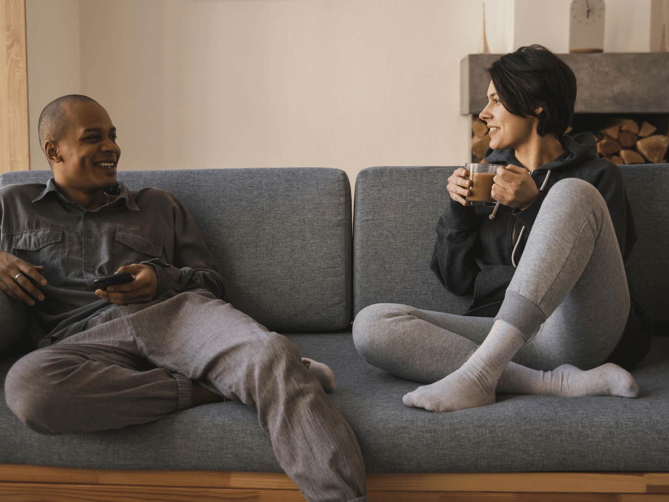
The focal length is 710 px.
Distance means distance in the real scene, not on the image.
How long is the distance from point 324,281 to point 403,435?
0.66 metres

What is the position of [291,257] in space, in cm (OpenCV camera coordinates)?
(-11, 2, 183)

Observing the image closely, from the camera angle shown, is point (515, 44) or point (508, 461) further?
point (515, 44)

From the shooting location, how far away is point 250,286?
1819 mm

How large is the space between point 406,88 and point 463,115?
35 centimetres

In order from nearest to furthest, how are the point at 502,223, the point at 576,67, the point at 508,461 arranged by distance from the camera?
the point at 508,461
the point at 502,223
the point at 576,67

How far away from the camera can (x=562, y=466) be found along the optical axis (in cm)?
124

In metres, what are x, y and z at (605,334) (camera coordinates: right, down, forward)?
(0.53, 0.16, 1.39)

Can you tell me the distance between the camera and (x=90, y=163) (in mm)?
1701

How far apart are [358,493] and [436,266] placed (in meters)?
0.72

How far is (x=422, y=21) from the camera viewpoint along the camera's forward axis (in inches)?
154

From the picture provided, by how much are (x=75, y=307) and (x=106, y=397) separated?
17.1 inches

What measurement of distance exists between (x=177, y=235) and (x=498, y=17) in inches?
108

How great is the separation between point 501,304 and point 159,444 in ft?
2.62

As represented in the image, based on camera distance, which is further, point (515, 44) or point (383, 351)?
point (515, 44)

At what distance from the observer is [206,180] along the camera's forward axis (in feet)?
6.13

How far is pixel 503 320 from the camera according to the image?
4.23 ft

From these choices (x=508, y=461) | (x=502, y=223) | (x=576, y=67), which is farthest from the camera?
(x=576, y=67)

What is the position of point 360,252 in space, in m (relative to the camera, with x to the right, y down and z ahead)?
(0.07, 0.00, 1.84)

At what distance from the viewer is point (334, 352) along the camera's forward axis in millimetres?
1679

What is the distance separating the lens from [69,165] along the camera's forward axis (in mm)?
1704

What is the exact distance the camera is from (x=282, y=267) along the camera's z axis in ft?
5.99

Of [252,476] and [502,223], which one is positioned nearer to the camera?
[252,476]
